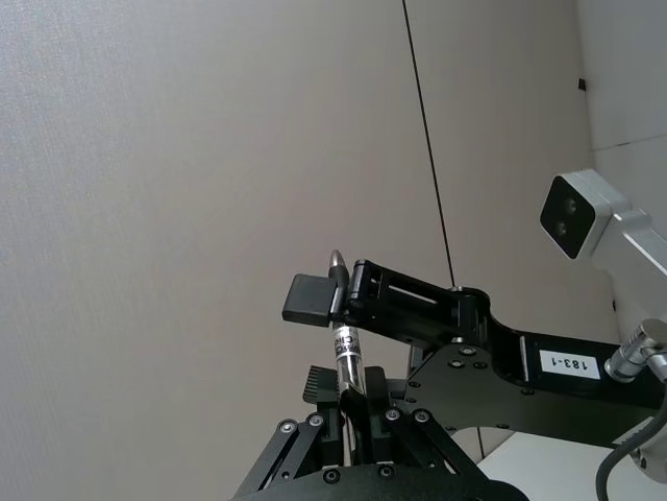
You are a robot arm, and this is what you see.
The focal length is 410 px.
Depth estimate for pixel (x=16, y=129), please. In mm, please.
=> Maybe 259 millimetres.
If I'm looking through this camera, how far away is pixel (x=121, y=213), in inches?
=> Pixel (x=121, y=213) sits about 11.4 inches away.
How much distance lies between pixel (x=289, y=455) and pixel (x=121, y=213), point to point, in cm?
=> Roughly 22.8 centimetres in a straight line.
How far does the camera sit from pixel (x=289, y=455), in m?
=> Its depth is about 0.132 metres.
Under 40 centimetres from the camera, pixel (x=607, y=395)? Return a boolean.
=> true
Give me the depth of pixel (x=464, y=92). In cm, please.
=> I'd estimate 50.9 centimetres.
